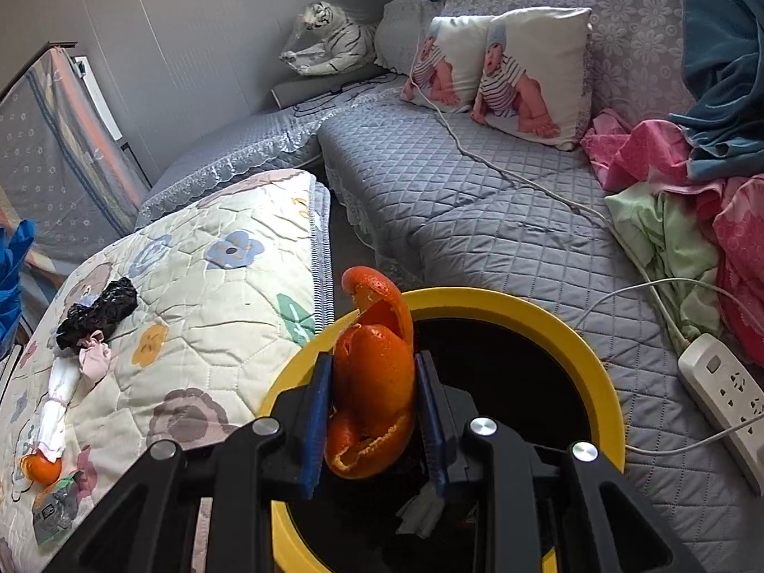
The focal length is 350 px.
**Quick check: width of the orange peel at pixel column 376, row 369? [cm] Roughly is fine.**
roughly 3cm

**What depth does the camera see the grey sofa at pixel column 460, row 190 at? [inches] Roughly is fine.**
24in, roughly.

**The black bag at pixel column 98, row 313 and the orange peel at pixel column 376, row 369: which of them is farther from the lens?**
The farther one is the black bag.

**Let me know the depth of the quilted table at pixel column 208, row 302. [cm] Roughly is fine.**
33cm.

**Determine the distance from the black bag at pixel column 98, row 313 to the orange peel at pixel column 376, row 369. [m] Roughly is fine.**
The distance is about 0.42m.

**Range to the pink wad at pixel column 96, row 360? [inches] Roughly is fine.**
Around 12in.

